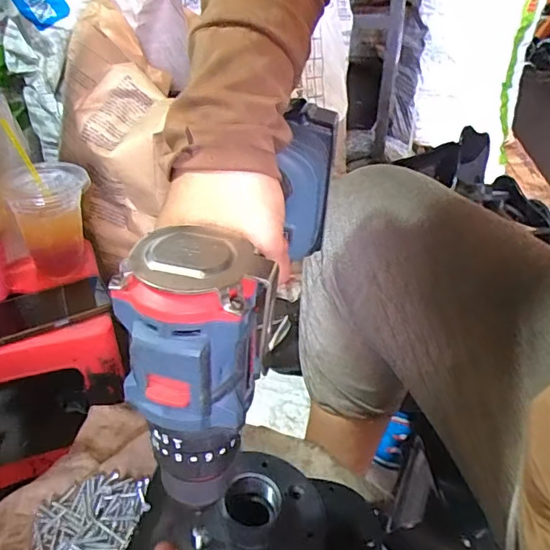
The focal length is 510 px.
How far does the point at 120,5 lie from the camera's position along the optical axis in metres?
0.864

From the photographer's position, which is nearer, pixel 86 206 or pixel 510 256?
pixel 510 256

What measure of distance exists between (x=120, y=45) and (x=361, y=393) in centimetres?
69.6

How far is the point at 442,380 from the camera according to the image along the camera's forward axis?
1.413ft

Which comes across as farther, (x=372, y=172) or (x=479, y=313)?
(x=372, y=172)

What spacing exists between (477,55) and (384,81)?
0.289 metres

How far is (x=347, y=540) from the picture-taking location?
0.418 m

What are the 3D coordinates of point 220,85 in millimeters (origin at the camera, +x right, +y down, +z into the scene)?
(-26, -92, 239)

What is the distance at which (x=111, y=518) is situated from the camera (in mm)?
395

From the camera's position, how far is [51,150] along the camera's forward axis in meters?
1.092

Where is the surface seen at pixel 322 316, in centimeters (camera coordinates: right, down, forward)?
(4.7, 4.1, 52.5)

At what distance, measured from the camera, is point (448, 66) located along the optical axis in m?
1.573

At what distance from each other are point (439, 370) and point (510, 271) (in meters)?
0.097

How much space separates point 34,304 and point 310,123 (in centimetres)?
46.3

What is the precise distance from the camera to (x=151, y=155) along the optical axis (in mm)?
758

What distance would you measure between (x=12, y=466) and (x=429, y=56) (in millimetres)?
1517

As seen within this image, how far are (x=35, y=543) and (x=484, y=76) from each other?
65.82 inches

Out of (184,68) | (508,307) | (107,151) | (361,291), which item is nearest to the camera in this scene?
(508,307)

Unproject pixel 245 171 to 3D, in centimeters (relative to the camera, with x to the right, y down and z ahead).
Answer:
(-1.4, -5.0, 24.3)

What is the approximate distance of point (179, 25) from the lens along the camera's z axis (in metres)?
0.925

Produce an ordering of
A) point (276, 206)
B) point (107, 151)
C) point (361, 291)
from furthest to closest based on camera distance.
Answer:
point (107, 151)
point (361, 291)
point (276, 206)

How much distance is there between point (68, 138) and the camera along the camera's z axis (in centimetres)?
82.8

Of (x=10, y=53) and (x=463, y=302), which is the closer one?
(x=463, y=302)
